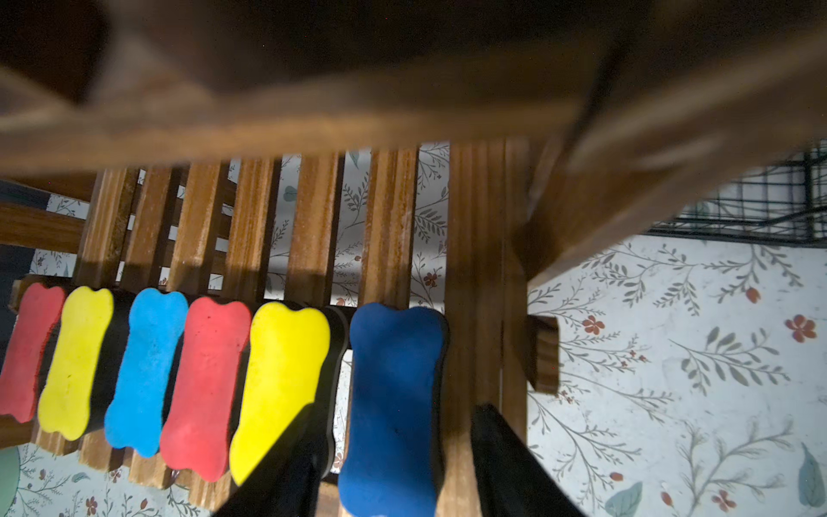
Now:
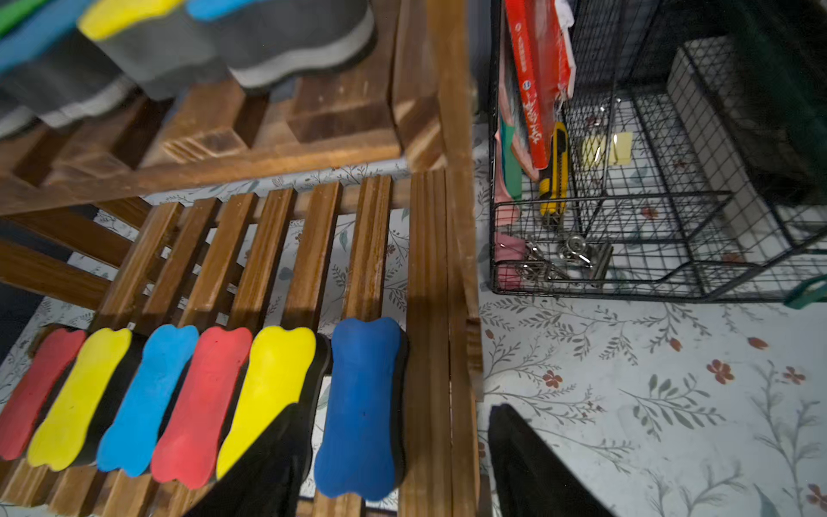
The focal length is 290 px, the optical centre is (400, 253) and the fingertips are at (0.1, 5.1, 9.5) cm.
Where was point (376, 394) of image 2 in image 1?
[411, 408]
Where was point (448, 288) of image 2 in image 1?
[504, 256]
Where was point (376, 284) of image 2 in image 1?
[403, 245]
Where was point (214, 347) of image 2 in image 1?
[207, 323]
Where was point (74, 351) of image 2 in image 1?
[57, 311]
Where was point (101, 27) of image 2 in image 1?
out of view
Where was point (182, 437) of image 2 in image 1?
[188, 426]
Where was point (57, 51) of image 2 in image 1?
out of view
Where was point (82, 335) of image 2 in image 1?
[61, 294]
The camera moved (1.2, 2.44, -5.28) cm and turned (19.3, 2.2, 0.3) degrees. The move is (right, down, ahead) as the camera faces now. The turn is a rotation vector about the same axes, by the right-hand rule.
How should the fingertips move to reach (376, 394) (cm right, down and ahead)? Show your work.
Match in image 1: (411, 408)
Lens distortion: small
Corrected for the turn = (411, 408) rotated by (-19.3, -2.2, -0.3) degrees = (403, 568)
Disparity in y = 568 - 394 = 174 px
Pixels from centre = 568 - 253 = 315 px
Depth = (focal length · move down - pixels from centre · move ahead) / disparity = (290 · 2.44 - 315 · (-5.28)) / 174 = (707.6 - (-1663.2)) / 174 = 2370.8 / 174 = 13.6 cm
Right of the camera ≈ -1.1 cm
Down from the camera ≈ 6.2 cm
From the fingertips = (right, down, depth) - fingertips = (-1.1, 6.2, 13.6) - (0.1, 5.1, 9.5) = (-1.2, 1.1, 4.1) cm
If I closed now, would that point be between the fingertips? no
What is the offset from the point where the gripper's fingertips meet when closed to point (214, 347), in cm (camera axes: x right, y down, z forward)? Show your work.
Match in image 1: (207, 323)
Lens distortion: small
Corrected for the turn = (207, 323) rotated by (-19.3, -2.2, -0.3) degrees = (158, 446)
Disparity in y = 446 - 347 = 99 px
Pixels from centre = 446 - 253 = 193 px
Depth = (focal length · move down - pixels from centre · move ahead) / disparity = (290 · 2.44 - 193 · (-5.28)) / 99 = (707.6 - (-1019.04)) / 99 = 1726.64 / 99 = 17.4 cm
Right of the camera ≈ -11.1 cm
Down from the camera ≈ 5.3 cm
From the fingertips = (right, down, depth) - fingertips = (-11.1, 5.3, 17.4) - (0.1, 5.1, 9.5) = (-11.2, 0.2, 7.9) cm
If I closed now, would that point be between the fingertips? no
